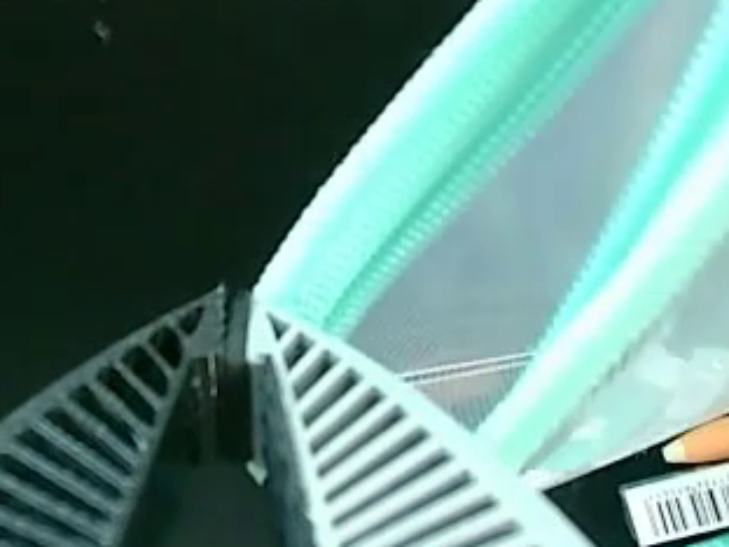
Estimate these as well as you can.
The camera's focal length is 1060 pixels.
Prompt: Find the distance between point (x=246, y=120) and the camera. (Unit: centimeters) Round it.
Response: Roughly 32 cm

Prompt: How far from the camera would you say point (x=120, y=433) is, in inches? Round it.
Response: Roughly 4 in

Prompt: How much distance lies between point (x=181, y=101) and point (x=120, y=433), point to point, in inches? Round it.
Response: Roughly 9 in

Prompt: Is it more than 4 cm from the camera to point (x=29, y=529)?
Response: Yes

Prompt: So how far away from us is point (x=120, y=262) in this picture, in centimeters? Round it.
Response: Roughly 32 cm

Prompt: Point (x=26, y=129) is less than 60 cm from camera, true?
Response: Yes

